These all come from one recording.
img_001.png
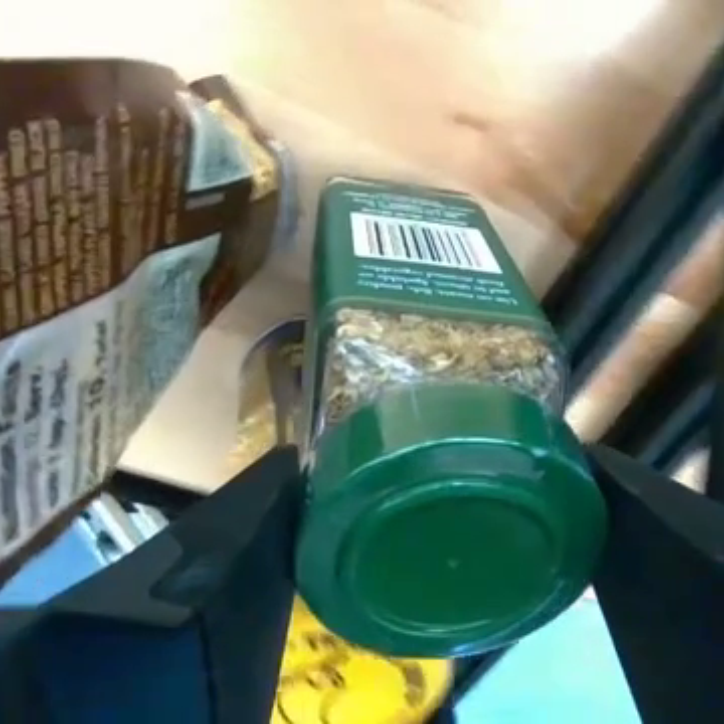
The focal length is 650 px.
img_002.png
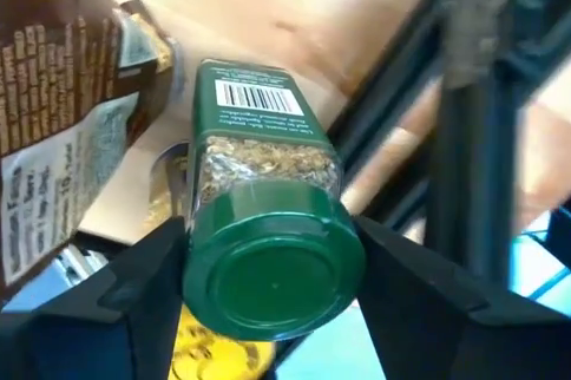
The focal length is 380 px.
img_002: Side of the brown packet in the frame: left.
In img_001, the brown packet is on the left.
